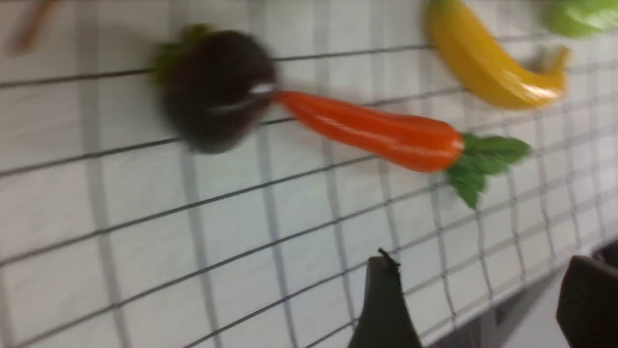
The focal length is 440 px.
1. If I'm looking through this camera, how far away is the spot at (482, 70)? In centimeters, please. A rough figure will do.
35 cm.
2. Does the camera see the spot at (301, 222) from a shorter distance than the spot at (155, 107)?
No.
3. Taking the spot at (52, 174) as the closer one, how much farther is the spot at (564, 71)? In centimeters, please. A rough figure will do.
19 cm.
4. What is the depth value of the spot at (29, 144)? In centimeters, please. A rough figure will do.
22 cm.
5. What's the as-the-crow-flies distance from the spot at (301, 222) to the spot at (29, 144)? In centimeters, please. A rough figure will do.
16 cm.
6. Is distance camera to the spot at (50, 315) smaller than 50 cm?
Yes.
7. Let me check the distance from the spot at (564, 71) to the spot at (155, 107). In centimeters, please. A rough figure will do.
37 cm.
